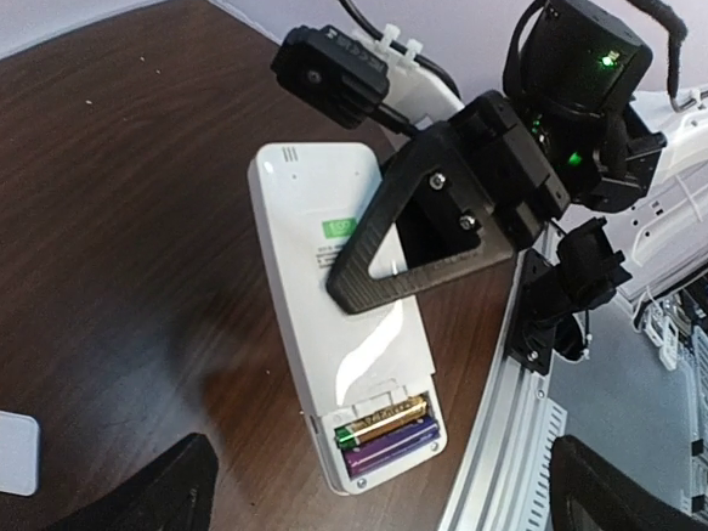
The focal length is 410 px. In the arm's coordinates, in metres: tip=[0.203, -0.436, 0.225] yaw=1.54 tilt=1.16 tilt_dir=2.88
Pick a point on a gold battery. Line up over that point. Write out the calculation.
Gold battery: at (389, 418)
Going straight down, the gripper lands at: (237, 495)
Gap right in the image: about 0.025 m
Gap up in the image: about 0.026 m
Image right, in the arm's axes = (cos(yaw), sin(yaw)) = (cos(1.54), sin(1.54)) = (0.031, 1.000)
Image up, in the arm's axes = (-sin(yaw), cos(yaw)) = (-1.000, 0.031)
Move = gap right * image right + gap up * image up = 0.025 * (0.031, 1.000) + 0.026 * (-1.000, 0.031) = (-0.025, 0.026) m
Goal = tip + move = (0.203, -0.436) + (-0.025, 0.026) = (0.178, -0.410) m
Length of the move = sqrt((-0.025)^2 + 0.026^2) = 0.036 m
Lined up before the move (within 0.02 m)? 0.036 >= 0.02, so no
